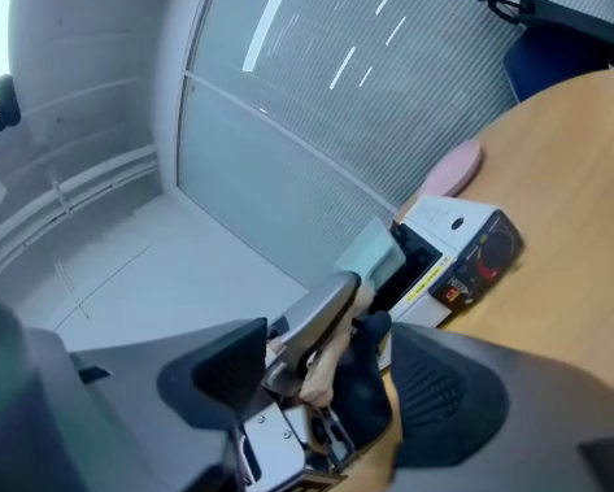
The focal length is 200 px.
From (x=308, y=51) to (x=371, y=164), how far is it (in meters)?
0.633

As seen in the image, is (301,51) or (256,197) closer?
(301,51)

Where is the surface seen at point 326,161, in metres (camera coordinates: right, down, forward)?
(0.100, -0.448, 0.976)

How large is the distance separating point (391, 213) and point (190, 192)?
176.0 cm

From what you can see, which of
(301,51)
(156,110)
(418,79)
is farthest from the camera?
(156,110)

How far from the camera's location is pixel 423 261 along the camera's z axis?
0.815 ft

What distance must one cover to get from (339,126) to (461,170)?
63.4cm

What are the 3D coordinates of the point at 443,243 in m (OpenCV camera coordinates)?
(0.186, 0.000, 0.233)

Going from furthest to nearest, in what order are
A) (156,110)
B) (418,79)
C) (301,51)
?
(156,110) > (301,51) > (418,79)

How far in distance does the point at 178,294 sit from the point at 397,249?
168.0 centimetres

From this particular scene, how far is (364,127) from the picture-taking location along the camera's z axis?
78.7 cm

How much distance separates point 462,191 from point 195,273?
5.906ft

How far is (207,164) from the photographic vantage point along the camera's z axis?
137.9cm

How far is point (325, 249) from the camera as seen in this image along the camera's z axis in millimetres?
1383

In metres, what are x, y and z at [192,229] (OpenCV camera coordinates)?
(-1.095, -0.141, 1.756)

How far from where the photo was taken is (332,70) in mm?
673

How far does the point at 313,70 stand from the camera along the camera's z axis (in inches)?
27.72

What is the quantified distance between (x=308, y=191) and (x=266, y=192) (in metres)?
0.322

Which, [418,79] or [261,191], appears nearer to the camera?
[418,79]

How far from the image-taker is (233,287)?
1.599 m

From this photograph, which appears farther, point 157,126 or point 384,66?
point 157,126

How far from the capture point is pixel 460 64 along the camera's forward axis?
1.423ft

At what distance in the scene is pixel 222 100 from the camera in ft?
3.252
